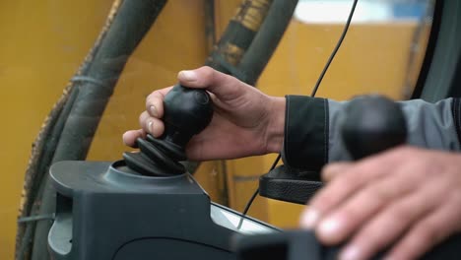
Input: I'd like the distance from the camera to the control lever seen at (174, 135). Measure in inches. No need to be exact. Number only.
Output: 44
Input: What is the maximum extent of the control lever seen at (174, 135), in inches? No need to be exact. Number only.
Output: 5
